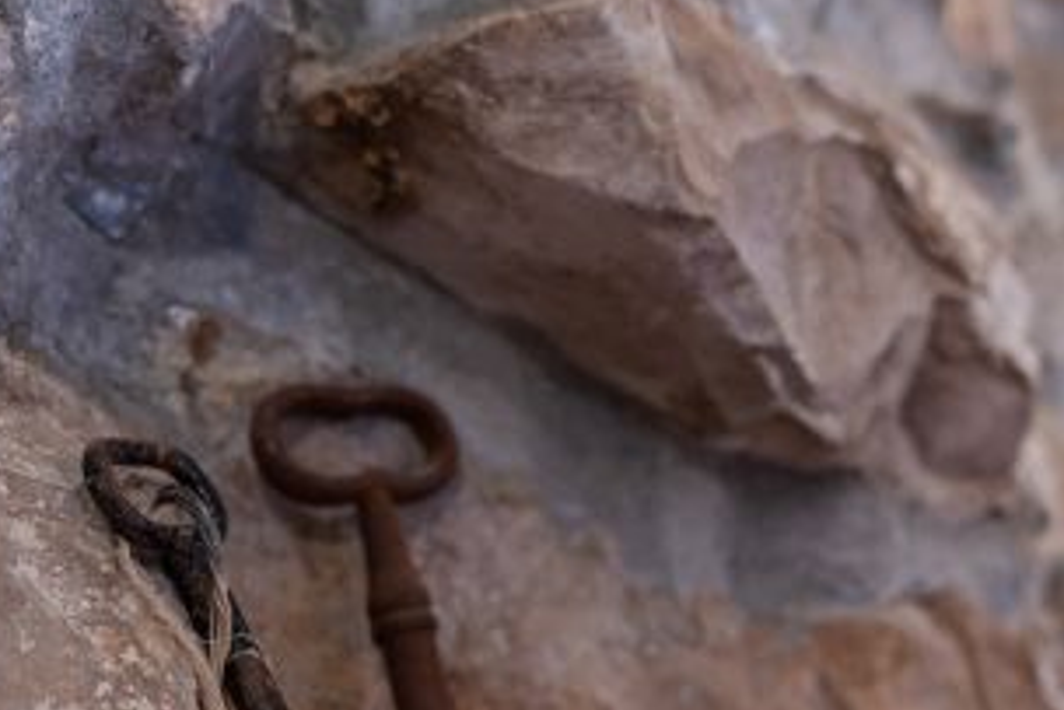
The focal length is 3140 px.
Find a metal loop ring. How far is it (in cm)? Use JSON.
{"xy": [341, 414], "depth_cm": 73.6}
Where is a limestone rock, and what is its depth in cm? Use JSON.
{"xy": [691, 229], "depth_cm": 73.0}
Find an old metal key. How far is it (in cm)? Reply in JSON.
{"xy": [411, 645], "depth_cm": 71.5}
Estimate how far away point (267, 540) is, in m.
0.73
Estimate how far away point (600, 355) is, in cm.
76.5
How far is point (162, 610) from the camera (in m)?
0.66
